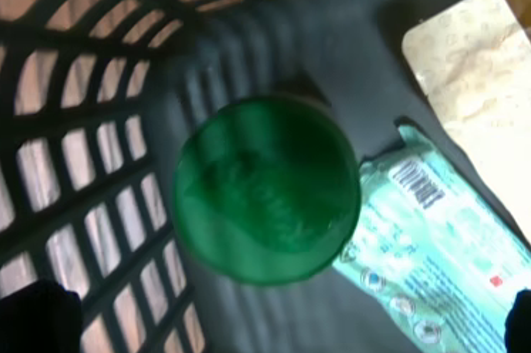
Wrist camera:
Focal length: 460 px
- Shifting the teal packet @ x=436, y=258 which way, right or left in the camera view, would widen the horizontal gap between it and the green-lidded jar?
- right
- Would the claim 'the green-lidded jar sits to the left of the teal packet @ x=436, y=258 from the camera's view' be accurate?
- yes
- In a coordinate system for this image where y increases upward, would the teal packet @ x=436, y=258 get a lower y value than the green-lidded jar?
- yes
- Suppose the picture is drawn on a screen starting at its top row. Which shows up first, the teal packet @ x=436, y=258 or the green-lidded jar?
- the green-lidded jar
